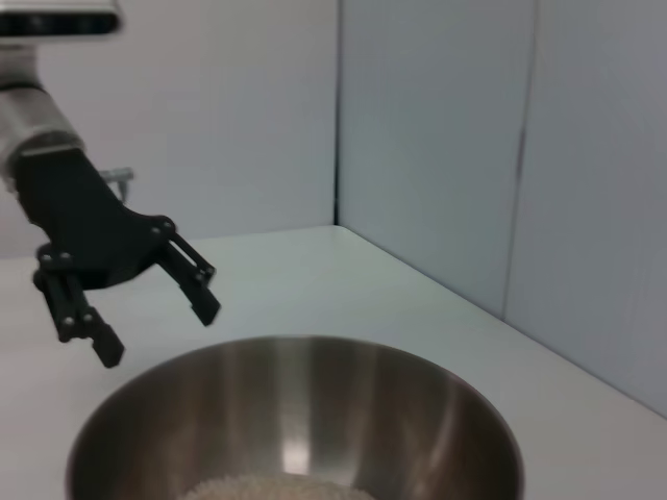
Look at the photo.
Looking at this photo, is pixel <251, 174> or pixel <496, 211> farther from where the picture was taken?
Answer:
pixel <251, 174>
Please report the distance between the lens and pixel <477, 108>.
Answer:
roughly 26.6 inches
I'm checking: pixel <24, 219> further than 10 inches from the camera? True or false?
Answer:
true
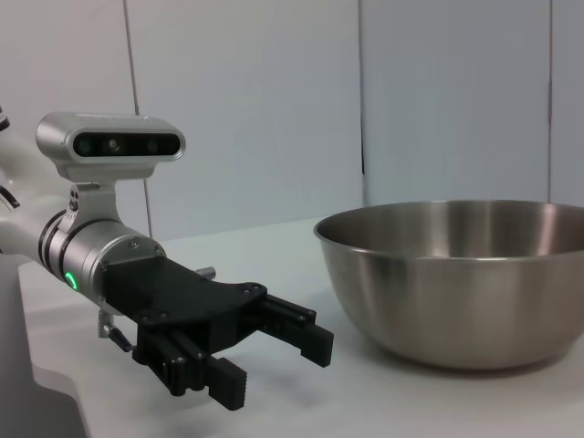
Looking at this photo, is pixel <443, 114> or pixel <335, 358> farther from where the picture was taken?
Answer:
pixel <443, 114>
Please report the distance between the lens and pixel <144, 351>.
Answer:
roughly 11.6 inches
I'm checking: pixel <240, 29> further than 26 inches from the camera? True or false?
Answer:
true
